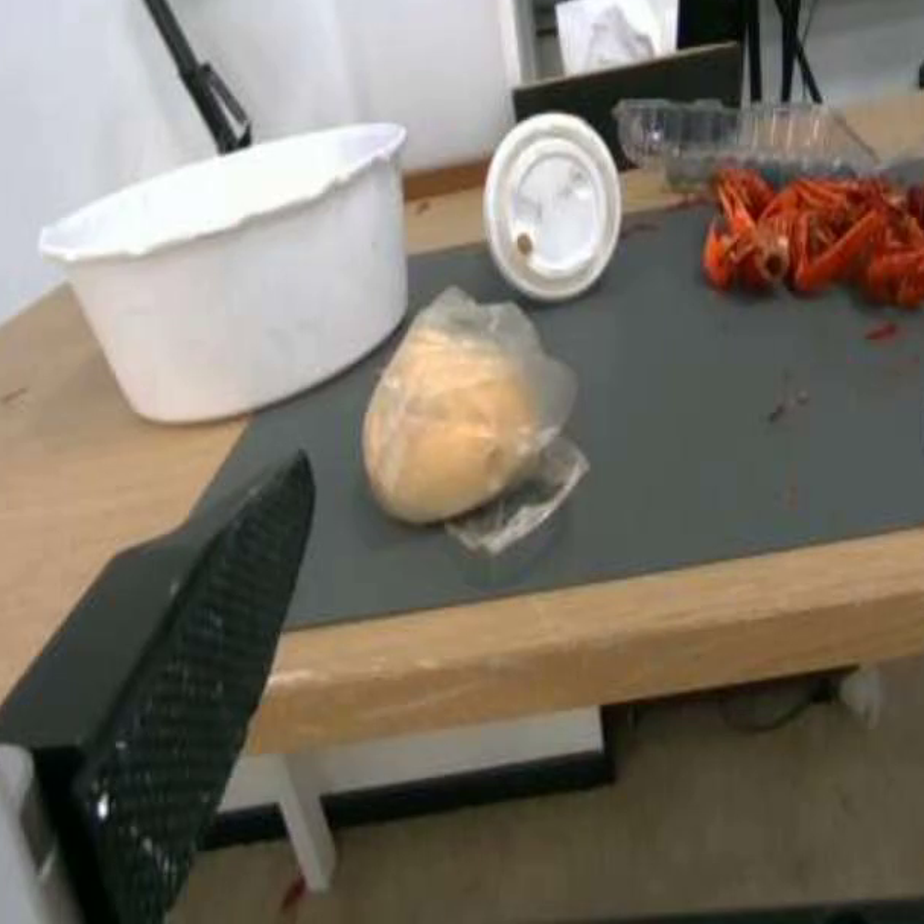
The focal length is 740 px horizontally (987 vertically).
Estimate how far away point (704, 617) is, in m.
0.245
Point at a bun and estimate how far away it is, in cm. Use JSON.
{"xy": [457, 426], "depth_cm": 29.9}
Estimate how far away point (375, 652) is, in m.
0.260
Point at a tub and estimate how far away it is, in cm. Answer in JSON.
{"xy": [235, 268], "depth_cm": 39.7}
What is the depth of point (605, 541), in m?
0.287
